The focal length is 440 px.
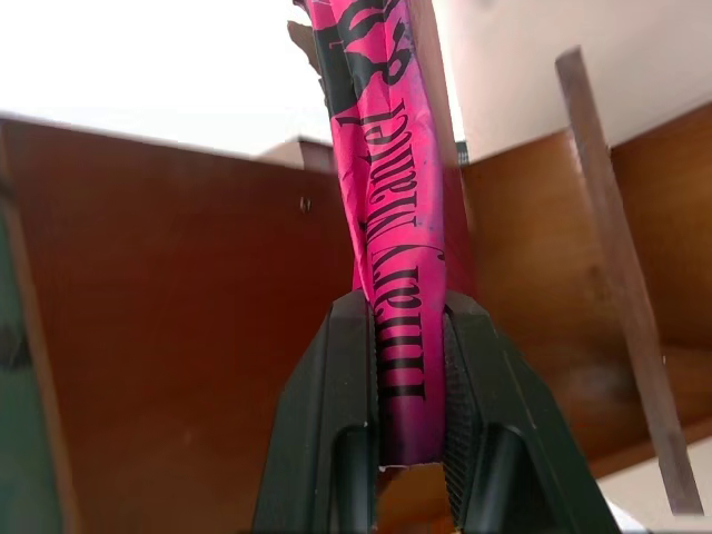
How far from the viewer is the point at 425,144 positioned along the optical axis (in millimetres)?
87

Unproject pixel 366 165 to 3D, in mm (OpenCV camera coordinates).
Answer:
(2, -21, 91)

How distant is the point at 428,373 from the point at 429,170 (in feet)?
0.126

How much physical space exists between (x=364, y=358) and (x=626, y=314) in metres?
0.130

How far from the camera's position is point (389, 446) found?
7.5cm

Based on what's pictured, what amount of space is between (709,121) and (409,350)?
300mm

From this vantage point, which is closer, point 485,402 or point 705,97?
point 485,402

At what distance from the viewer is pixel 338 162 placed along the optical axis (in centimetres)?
9.3

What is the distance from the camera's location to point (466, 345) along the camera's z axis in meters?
0.071

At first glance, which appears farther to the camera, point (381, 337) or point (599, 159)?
point (599, 159)

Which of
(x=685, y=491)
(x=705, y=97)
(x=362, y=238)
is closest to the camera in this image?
(x=362, y=238)

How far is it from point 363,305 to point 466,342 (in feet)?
0.068

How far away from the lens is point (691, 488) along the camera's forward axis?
0.154 m

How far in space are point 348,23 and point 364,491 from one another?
0.089m

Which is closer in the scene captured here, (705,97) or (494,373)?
(494,373)

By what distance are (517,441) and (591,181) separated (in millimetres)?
135

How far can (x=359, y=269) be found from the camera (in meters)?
0.087

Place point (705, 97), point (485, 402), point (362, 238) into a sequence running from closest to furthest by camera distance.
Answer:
point (485, 402)
point (362, 238)
point (705, 97)

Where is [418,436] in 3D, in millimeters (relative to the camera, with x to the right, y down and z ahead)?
(11, 28, 74)

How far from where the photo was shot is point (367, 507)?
66 millimetres

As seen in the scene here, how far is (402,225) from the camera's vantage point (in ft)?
0.271

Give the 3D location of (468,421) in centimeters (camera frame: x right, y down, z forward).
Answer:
(1.7, 2.2, 6.4)

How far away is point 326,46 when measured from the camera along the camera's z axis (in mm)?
96
